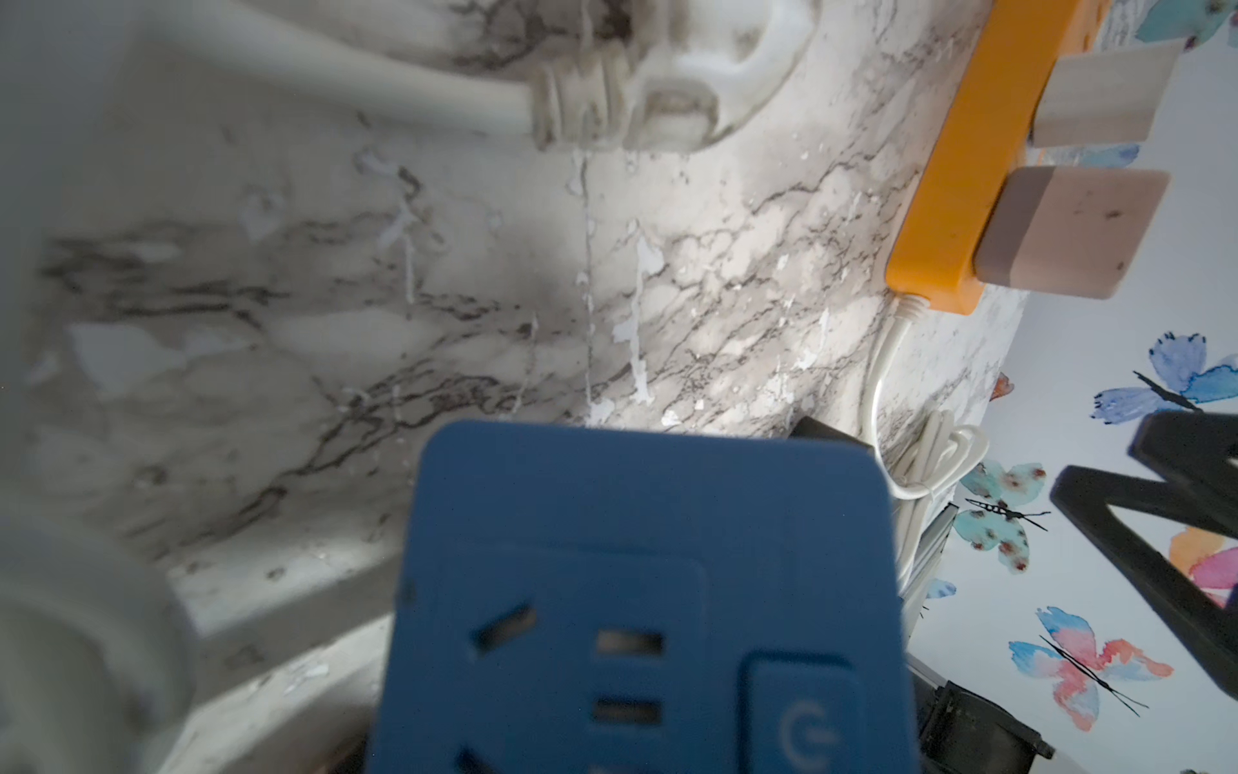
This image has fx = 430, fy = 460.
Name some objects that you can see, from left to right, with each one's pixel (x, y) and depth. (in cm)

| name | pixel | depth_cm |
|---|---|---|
| white cable | [231, 34] | 5.6 |
| white cable | [944, 451] | 32.1 |
| orange power strip | [984, 136] | 18.9 |

